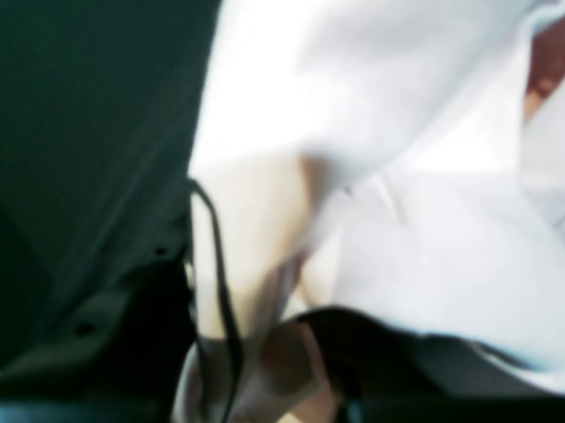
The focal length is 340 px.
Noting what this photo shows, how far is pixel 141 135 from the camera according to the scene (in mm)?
200

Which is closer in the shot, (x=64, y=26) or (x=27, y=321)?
(x=64, y=26)

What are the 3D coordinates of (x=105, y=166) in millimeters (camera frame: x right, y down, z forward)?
(-118, -30, 219)

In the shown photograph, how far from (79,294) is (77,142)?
11.7 cm

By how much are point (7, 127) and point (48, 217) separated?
0.086 m

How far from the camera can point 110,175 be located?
21.8cm

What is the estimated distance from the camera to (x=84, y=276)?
248 millimetres

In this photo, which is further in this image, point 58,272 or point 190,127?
point 58,272

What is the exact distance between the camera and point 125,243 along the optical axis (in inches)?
8.71

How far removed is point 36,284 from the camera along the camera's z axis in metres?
0.285

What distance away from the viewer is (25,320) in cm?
30.4

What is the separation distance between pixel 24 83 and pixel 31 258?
0.146 m

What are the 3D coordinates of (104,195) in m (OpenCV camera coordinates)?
(-0.121, -0.011, 0.223)

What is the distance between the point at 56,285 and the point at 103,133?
5.69 inches

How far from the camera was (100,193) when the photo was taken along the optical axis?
0.225 metres

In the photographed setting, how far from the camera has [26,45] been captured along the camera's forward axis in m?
0.238

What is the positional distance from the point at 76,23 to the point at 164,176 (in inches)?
4.72

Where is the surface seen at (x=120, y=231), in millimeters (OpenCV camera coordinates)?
(-109, 13, 221)

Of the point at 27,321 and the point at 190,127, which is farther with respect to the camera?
the point at 27,321

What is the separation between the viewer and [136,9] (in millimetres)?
187
